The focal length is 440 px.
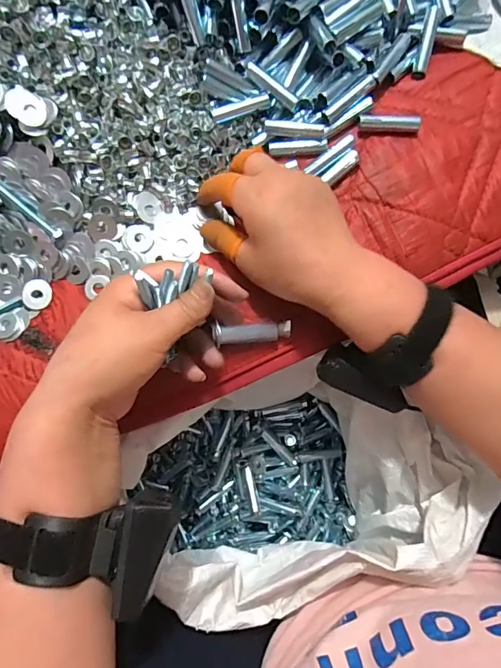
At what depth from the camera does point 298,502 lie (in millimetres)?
488

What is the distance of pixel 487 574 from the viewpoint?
0.353 metres

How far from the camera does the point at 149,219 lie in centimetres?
35.0

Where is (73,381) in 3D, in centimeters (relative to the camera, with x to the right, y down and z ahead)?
(-10.0, 2.7, 24.5)

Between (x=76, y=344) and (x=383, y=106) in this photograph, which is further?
(x=383, y=106)

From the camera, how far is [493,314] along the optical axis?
435 mm

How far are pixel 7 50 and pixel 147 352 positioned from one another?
0.830 feet

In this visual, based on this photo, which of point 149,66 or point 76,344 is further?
point 149,66

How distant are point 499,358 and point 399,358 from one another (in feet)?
0.206

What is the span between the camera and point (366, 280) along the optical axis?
28.9 cm

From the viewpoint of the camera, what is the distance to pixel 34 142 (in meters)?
0.327

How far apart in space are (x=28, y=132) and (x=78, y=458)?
241 millimetres

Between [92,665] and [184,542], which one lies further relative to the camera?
[184,542]

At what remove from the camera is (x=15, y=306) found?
34.1cm

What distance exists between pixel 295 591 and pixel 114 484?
7.97 inches

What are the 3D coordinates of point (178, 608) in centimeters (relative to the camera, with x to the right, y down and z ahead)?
(-5.7, 21.6, 34.2)

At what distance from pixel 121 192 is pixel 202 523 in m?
0.372

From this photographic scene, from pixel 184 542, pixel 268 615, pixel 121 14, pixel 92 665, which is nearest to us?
pixel 92 665

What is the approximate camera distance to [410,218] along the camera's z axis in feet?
1.130

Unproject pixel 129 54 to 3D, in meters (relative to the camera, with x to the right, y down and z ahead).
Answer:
(-0.095, -0.218, 0.340)

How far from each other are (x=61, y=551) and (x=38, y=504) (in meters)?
0.028

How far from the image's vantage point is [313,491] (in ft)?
1.659

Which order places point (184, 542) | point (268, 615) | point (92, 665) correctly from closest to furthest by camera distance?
point (92, 665), point (268, 615), point (184, 542)
